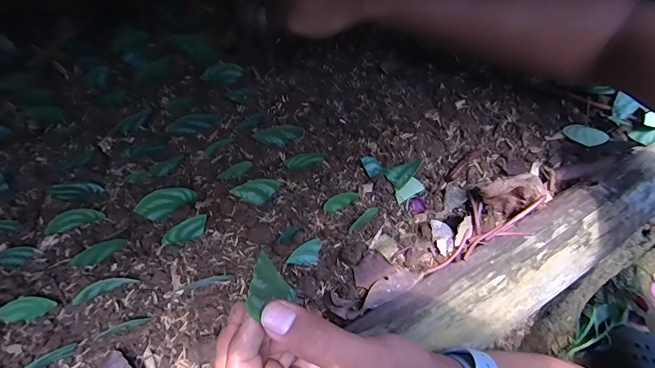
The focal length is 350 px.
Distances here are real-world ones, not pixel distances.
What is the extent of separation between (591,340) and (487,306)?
50.0cm

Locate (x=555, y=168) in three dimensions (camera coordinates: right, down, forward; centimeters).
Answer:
(24.5, -1.7, 37.8)

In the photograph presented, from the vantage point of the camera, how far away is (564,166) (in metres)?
0.38

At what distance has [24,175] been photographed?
14.64 inches

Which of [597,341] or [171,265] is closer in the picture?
[171,265]

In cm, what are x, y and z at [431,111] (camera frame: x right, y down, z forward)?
(12.5, -8.7, 42.4)

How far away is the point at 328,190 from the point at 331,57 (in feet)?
0.68

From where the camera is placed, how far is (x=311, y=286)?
0.31 meters

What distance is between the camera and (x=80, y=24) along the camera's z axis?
48.3cm

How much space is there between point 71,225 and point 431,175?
0.36 metres

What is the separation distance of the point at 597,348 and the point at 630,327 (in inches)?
2.83

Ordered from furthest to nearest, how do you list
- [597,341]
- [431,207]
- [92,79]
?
[597,341] > [92,79] > [431,207]

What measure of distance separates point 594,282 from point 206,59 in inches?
24.89

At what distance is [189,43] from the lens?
0.47m

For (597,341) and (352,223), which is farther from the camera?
(597,341)

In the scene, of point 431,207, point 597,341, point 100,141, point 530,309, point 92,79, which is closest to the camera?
point 530,309

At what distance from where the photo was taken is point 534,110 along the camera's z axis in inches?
16.38

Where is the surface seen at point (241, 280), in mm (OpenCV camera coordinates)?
(-76, 85, 308)

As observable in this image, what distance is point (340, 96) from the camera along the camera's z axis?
1.446ft

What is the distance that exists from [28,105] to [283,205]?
0.35 meters

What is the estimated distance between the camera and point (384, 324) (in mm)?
277

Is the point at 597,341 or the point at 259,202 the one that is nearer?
the point at 259,202

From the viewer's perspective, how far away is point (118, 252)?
13.20 inches
